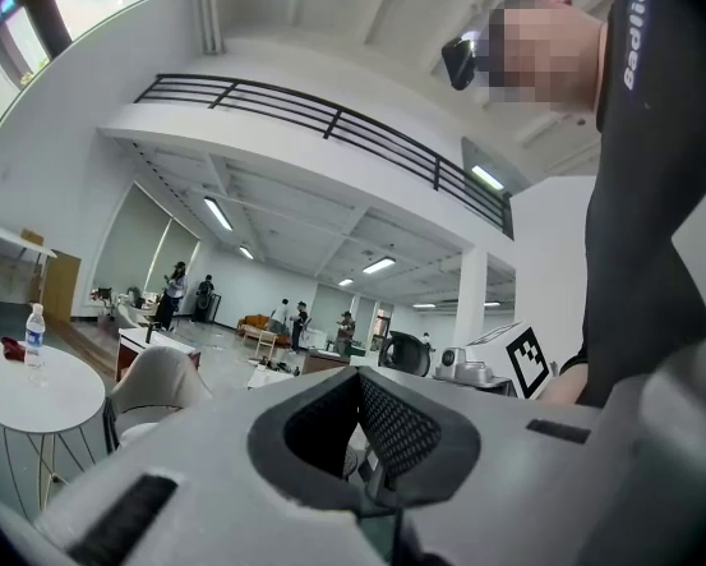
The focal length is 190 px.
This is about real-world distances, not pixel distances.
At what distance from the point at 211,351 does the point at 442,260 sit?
495.7 cm

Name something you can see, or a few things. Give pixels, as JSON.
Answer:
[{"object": "beige chair", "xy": [156, 383]}]

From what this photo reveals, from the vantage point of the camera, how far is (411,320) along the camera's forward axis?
481.5 centimetres

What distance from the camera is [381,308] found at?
484.4cm

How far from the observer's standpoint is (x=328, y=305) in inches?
192.15

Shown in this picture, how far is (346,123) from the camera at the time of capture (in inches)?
78.75

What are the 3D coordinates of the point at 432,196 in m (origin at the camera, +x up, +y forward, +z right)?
(0.991, 1.989, 0.906)

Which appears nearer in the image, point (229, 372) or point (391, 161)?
point (391, 161)

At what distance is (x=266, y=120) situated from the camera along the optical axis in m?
1.511

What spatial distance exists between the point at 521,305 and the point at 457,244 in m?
1.285

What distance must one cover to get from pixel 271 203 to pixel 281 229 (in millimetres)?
994

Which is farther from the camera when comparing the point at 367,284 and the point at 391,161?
the point at 367,284

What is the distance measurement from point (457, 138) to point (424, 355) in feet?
12.916

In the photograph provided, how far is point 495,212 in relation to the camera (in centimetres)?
265.2

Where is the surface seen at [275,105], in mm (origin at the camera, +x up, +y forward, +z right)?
(2137, 1716, -952)

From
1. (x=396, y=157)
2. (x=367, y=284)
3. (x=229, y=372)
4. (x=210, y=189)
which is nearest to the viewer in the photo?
(x=396, y=157)

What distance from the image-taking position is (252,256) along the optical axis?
485.9 cm

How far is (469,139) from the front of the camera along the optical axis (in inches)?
112.55
